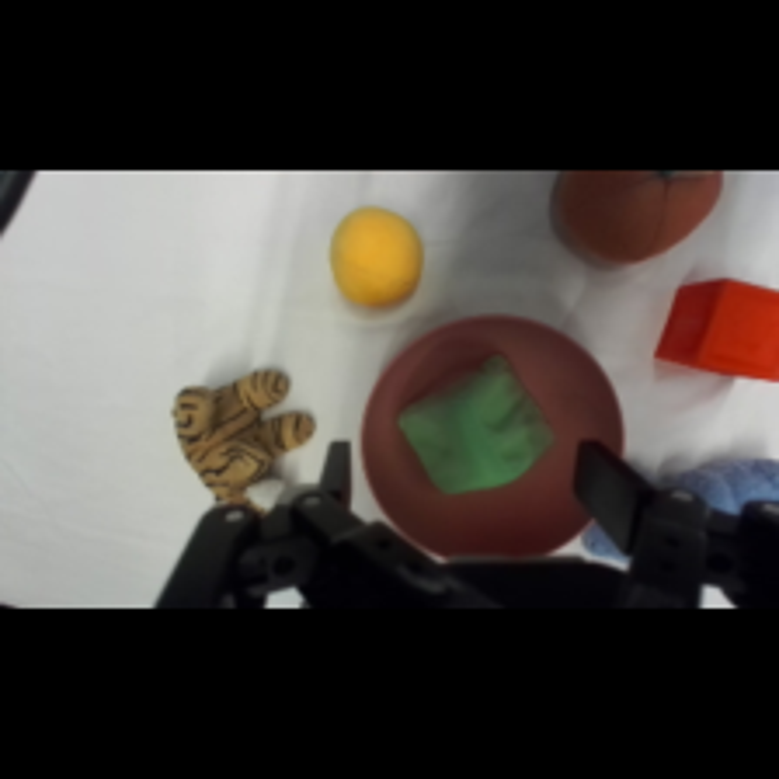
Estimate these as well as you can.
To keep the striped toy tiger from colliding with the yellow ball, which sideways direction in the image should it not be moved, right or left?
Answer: Right.
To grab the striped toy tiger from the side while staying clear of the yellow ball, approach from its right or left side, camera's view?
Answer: Left.
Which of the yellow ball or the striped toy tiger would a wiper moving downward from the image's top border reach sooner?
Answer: The yellow ball.
